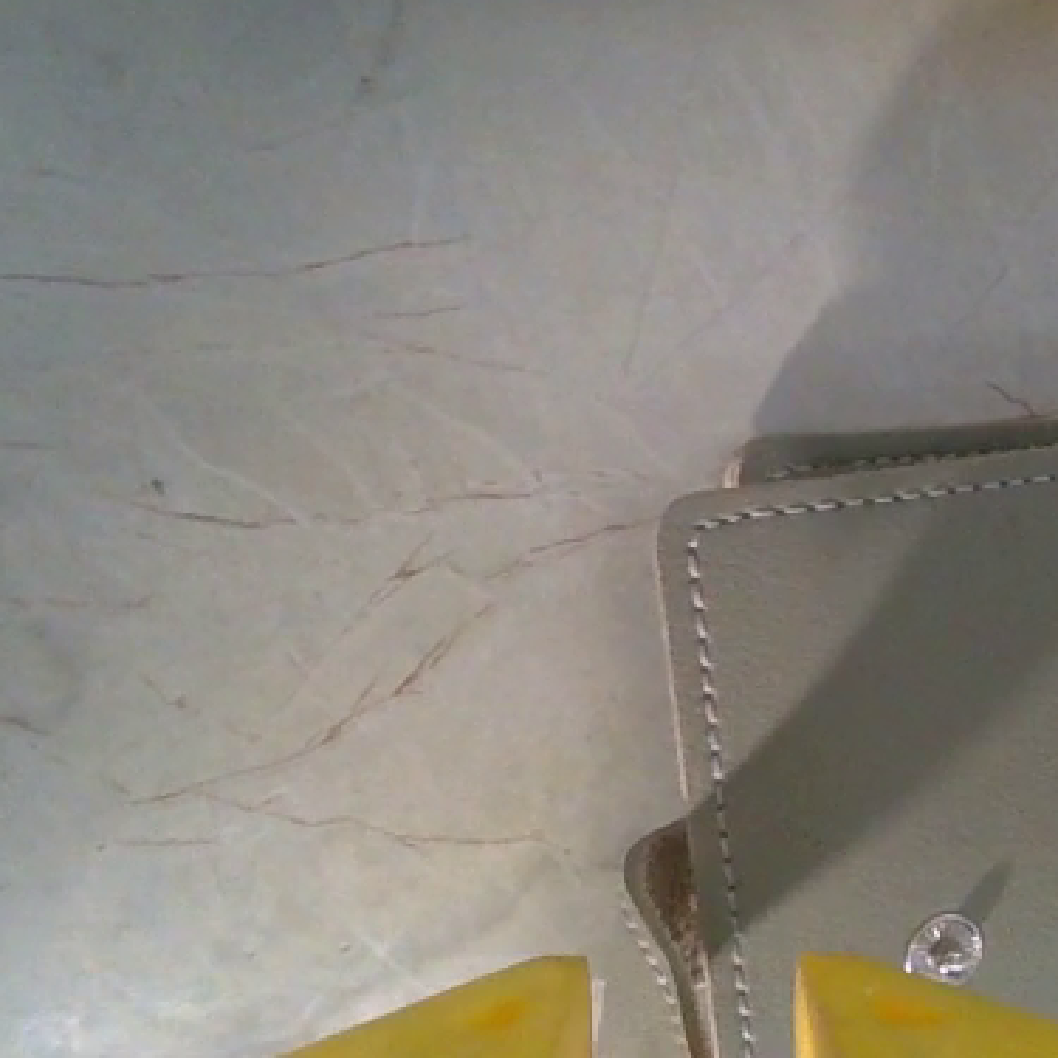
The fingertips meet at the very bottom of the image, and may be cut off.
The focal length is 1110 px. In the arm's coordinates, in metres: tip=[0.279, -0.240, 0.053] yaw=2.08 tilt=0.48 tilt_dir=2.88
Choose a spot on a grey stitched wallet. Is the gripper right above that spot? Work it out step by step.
Grey stitched wallet: pixel (1011, 732)
Spot straight below the gripper: (583, 869)
Offset right in the picture ≈ 0.041 m
Offset up in the picture ≈ 0.017 m
Picture right, in the arm's axes = (cos(yaw), sin(yaw)) = (cos(2.08), sin(2.08)) = (-0.487, 0.873)
Picture up, in the arm's axes = (-sin(yaw), cos(yaw)) = (-0.873, -0.487)
Move = offset right × picture right + offset up × picture up = 0.041 × (-0.487, 0.873) + 0.017 × (-0.873, -0.487) = (-0.035, 0.028) m
New position = tip + move = (0.279, -0.240) + (-0.035, 0.028) = (0.244, -0.212) m
Length of the move = √((-0.035)² + 0.028²) = 0.045 m
Lined up (within 0.02 m)? 0.045 ≥ 0.02, so no
